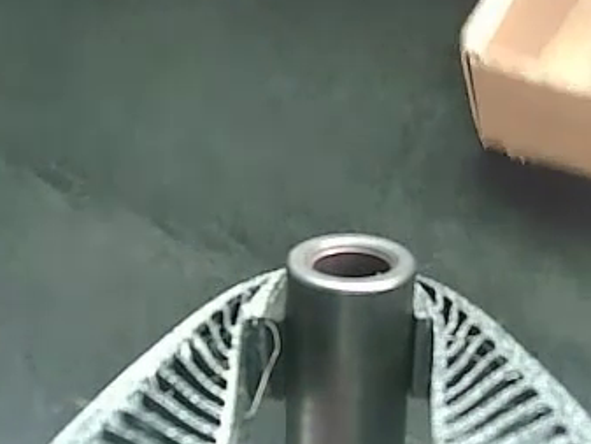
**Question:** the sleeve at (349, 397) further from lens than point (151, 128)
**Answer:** No.

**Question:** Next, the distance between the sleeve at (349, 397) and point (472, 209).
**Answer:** 14.4 cm.

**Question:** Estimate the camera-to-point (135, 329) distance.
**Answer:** 26.6 cm.

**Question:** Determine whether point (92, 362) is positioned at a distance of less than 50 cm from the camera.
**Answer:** Yes.

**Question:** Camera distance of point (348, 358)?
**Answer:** 11.8 cm.

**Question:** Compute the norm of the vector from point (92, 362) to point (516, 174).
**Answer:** 14.9 cm.

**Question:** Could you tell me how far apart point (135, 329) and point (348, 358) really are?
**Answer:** 15.9 cm.

